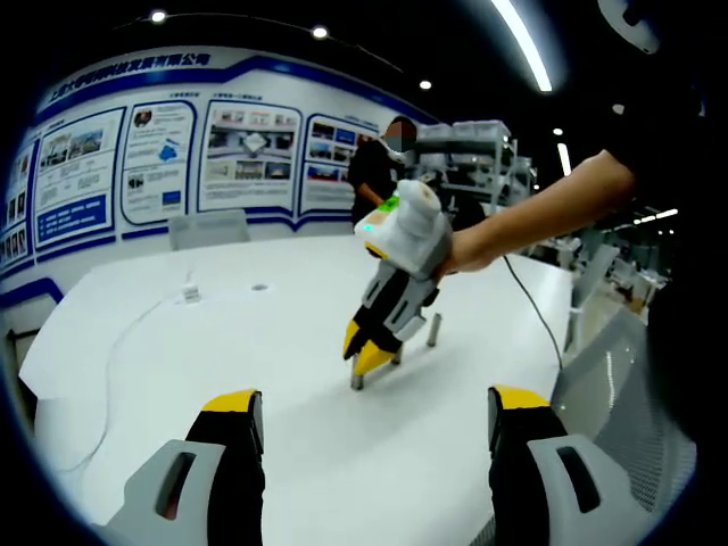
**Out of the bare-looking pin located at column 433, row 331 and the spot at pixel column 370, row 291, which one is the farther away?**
the bare-looking pin located at column 433, row 331

